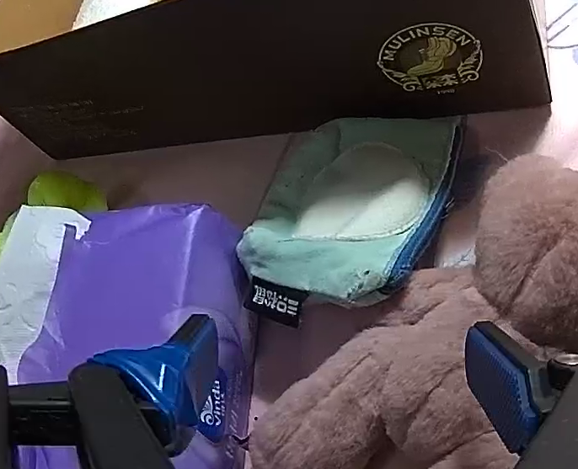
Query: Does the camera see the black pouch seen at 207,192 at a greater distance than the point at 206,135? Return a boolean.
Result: I can't find the black pouch in this picture.
Query: For this image, determine the depth of the point at 295,400. Tell me briefly.
Result: Depth: 8 inches.
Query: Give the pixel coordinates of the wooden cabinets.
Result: I can't find the wooden cabinets in this picture.
Query: Camera distance of the teal pouch seen at 350,208? Tell me briefly.
Result: Maybe 10 inches.
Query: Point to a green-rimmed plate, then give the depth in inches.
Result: I can't see the green-rimmed plate here.
Query: Point to the brown teddy bear, then give the depth in inches.
Result: 431,368, 7 inches
Query: Locate the box with one point.
Result: 264,66
Query: How far into the scene is the purple tissue pack seen at 135,292, counting from the camera? Tell me briefly.
Result: Estimated at 9 inches.
